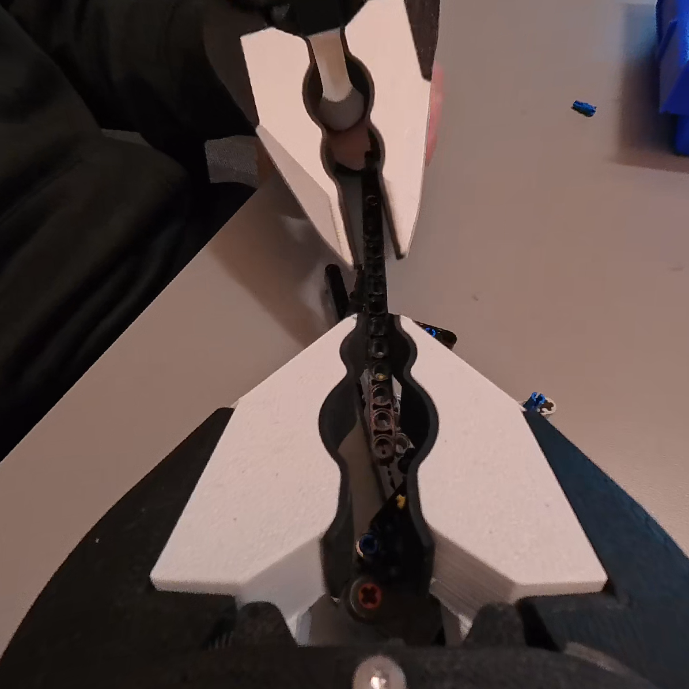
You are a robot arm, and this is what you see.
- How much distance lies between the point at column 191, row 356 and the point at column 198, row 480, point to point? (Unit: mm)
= 161
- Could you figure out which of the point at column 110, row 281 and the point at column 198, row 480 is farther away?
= point at column 110, row 281
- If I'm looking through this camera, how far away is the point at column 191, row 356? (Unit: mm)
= 232
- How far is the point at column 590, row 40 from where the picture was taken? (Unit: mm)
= 359
